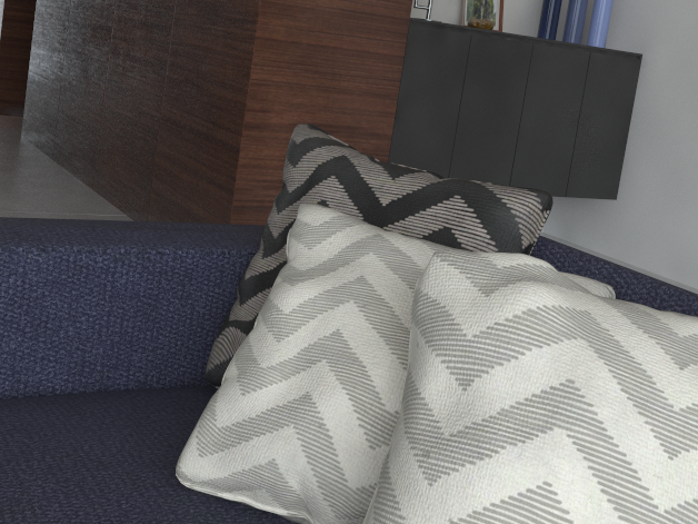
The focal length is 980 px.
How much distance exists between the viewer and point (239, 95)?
9.85 feet

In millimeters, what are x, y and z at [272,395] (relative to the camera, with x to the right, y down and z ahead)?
(-83, 143, 1092)

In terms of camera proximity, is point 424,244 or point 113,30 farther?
point 113,30

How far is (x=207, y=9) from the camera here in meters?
3.22

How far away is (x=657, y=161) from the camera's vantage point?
3.81 meters

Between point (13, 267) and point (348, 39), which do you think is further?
point (348, 39)

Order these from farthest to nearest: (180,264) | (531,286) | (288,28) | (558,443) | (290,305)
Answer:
1. (288,28)
2. (180,264)
3. (290,305)
4. (531,286)
5. (558,443)

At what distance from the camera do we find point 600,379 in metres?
0.89

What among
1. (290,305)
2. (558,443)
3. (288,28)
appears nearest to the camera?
(558,443)

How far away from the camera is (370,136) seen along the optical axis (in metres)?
3.23

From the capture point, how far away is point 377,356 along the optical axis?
3.55 feet

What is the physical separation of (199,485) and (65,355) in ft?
1.24

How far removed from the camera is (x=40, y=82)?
5058mm

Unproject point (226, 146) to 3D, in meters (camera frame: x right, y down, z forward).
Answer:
(-0.39, -0.36, 3.08)

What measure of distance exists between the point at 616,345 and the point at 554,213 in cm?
344

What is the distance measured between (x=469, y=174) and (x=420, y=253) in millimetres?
2391

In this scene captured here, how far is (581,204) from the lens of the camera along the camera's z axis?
415 centimetres

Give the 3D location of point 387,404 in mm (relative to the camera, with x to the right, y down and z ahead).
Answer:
(39, 145, 1051)

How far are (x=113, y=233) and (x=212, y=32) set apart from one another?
1.92 metres

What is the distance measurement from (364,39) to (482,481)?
7.95 ft

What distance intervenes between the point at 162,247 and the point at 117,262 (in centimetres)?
7

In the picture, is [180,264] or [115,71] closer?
[180,264]

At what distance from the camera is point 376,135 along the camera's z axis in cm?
324
